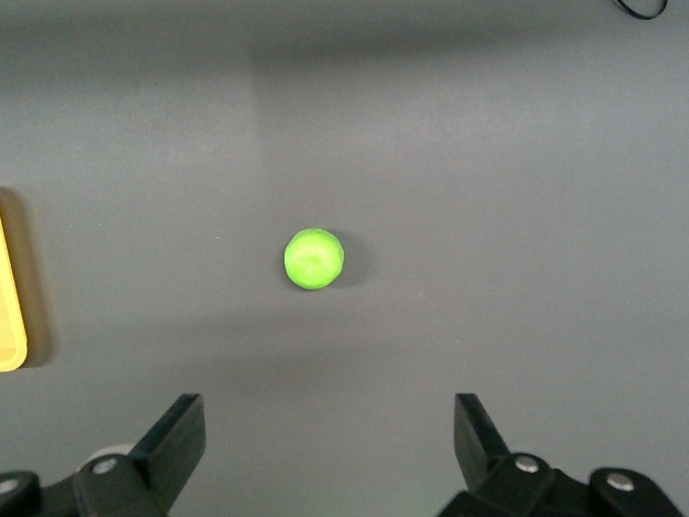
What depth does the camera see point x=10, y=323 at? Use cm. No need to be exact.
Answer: 62 cm
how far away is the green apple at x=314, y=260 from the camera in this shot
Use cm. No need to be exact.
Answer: 52 cm
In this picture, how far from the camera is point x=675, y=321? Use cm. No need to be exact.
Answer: 59 cm
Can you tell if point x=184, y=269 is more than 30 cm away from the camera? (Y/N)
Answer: Y
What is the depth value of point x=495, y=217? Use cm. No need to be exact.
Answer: 57 cm
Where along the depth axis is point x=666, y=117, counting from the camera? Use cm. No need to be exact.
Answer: 54 cm
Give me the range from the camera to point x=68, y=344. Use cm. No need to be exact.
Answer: 63 cm
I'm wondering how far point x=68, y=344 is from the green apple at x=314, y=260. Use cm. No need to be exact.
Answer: 41 cm
